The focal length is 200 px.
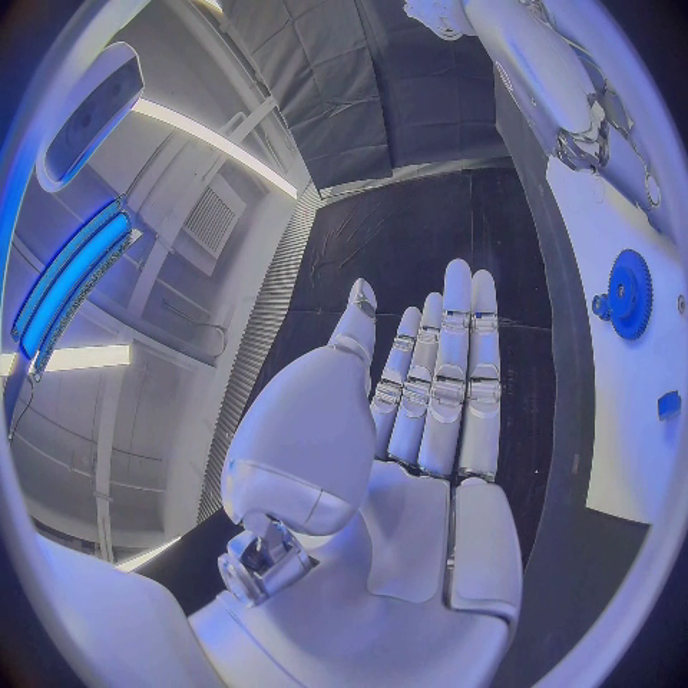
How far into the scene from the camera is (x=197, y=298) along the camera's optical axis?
1.607m

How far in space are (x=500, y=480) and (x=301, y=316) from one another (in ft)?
3.713

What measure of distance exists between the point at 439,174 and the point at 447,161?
0.665ft

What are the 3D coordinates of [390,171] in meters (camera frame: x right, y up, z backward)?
(0.308, 0.993, -1.139)

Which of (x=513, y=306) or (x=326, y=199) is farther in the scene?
(x=326, y=199)

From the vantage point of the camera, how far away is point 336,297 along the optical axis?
1045 mm

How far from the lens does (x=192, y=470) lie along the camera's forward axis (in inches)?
47.66

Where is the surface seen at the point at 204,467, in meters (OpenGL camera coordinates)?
(-1.116, -0.759, -1.165)

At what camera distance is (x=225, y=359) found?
1488 mm

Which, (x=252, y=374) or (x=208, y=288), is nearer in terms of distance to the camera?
(x=252, y=374)

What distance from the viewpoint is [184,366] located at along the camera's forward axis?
4.653ft

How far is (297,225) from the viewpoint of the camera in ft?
5.265

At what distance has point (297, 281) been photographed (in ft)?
4.240

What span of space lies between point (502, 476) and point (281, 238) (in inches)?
79.46

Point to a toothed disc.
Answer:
(627, 294)

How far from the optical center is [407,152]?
3.496 feet

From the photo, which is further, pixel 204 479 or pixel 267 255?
pixel 267 255

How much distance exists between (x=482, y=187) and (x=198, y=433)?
2459 mm
